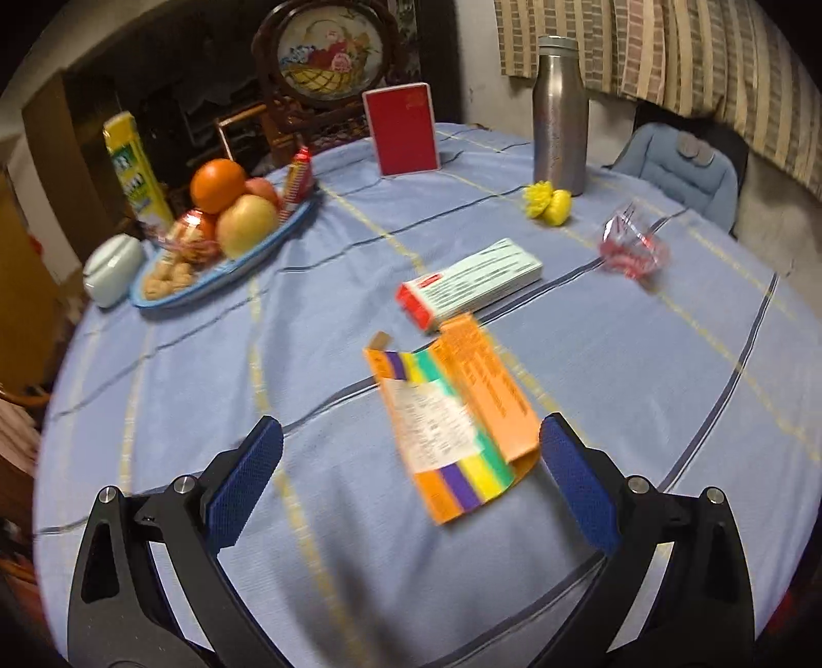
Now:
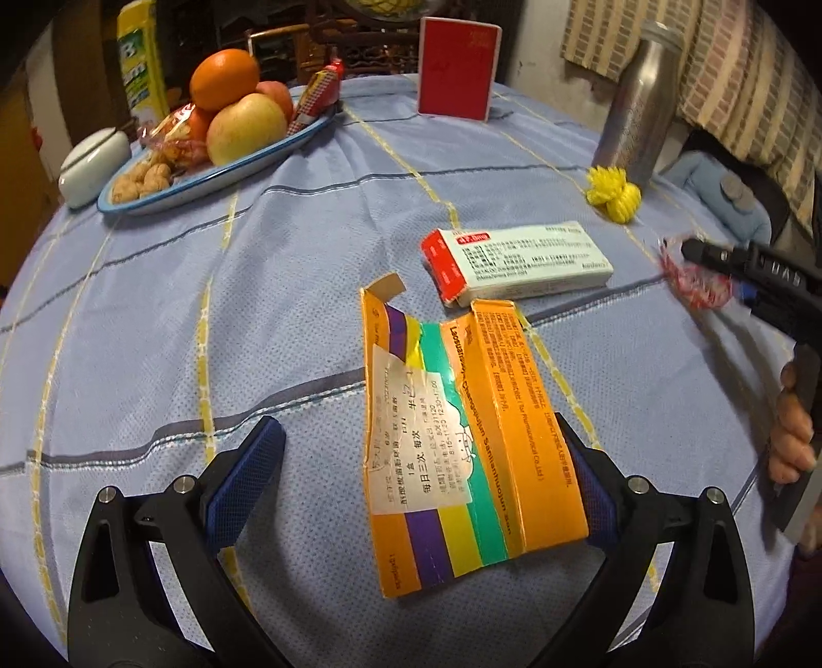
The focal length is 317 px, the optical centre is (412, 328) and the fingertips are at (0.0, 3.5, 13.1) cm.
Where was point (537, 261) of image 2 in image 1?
[479, 281]
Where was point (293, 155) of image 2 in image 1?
[290, 239]
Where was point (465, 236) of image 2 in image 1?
[422, 281]
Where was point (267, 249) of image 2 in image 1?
[289, 315]
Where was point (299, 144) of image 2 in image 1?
[292, 229]
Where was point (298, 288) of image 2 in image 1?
[317, 337]
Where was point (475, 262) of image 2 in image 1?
[434, 298]
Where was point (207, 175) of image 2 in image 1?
[229, 269]
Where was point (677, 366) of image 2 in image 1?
[616, 325]
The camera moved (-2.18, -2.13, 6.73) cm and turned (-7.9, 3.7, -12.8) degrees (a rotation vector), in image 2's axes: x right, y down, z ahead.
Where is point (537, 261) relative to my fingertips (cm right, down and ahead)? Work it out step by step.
Same point in image 1: (479, 281)
Lens distortion: too large to triangulate
Depth ≈ 15.1 cm
Right of the camera ≈ 6.4 cm
Down from the camera ≈ -3.5 cm
From the fingertips = (right, down, depth) − fingertips = (6.4, -3.5, 15.1) − (0.0, 3.5, 13.1) = (6.4, -7.0, 2.0) cm
Between the fingers? no
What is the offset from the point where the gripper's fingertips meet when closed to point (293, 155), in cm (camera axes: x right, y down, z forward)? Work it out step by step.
Same point in image 1: (290, 239)
Lens distortion: too large to triangulate
Depth ≈ 24.4 cm
Right of the camera ≈ -10.8 cm
Down from the camera ≈ -15.9 cm
From the fingertips = (right, down, depth) − fingertips = (-10.8, -15.9, 24.4) − (0.0, 3.5, 13.1) = (-10.8, -19.4, 11.3) cm
Between the fingers? no
